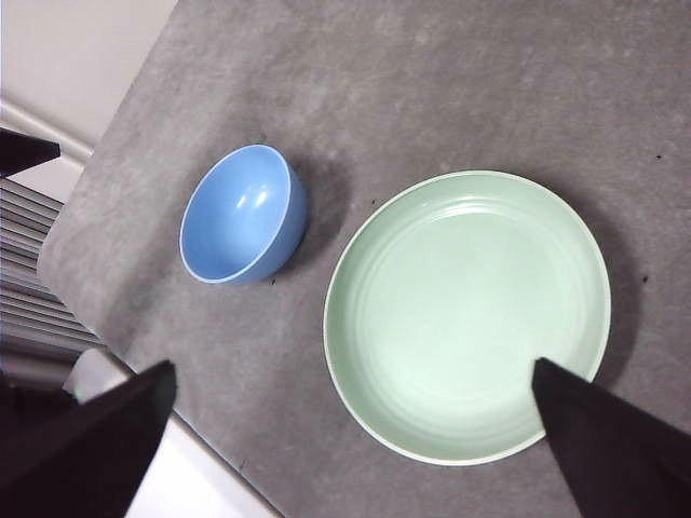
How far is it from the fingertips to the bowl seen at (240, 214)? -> 40.3 centimetres
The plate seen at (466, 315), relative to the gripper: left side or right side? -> right
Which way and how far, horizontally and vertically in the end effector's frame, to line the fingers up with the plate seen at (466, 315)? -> right: 7.8 centimetres, down: 8.9 centimetres
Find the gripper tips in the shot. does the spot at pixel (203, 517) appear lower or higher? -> lower
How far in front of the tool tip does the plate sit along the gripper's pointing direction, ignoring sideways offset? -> 19.8 centimetres
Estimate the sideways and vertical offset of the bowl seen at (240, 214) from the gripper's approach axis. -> left: 11.7 centimetres, down: 6.8 centimetres
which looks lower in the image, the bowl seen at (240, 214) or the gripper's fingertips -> the gripper's fingertips
